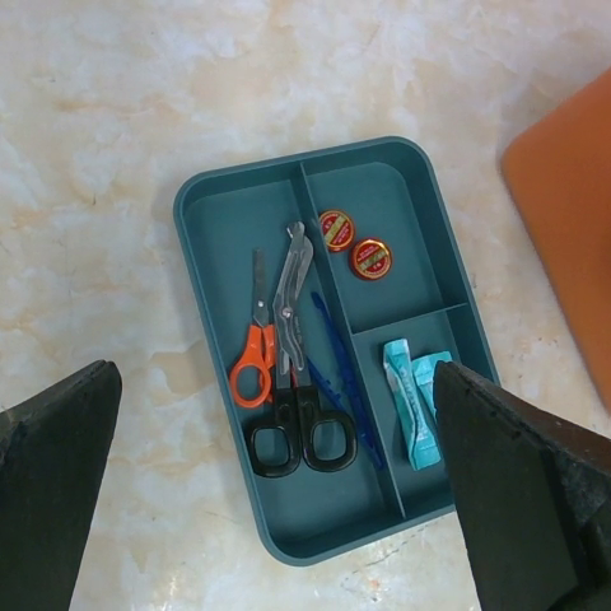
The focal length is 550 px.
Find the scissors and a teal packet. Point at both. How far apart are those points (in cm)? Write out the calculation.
Scissors: at (259, 353), depth ≈ 31.4 cm
Teal packet: at (424, 455), depth ≈ 32.2 cm
Offset across the image ≈ 11.4 cm
Depth offset = 32.2 - 31.4 = 0.8 cm
Straight-line distance = √(offset across the image² + depth offset²) = √(11.4² + 0.8²) = 11.4 cm
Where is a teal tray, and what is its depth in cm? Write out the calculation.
Location: (322, 512)
Edge pixels: (298, 156), (397, 531)
Span in pixels = √((397 - 298)² + (531 - 156)²) = 388 px
Real span ≈ 21.6 cm
Depth = focal length · real span / span in pixels = 550 · 21.6 / 388 = 30.6 cm
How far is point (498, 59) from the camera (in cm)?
38.3
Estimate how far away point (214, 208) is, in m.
0.327
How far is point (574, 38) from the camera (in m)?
0.399
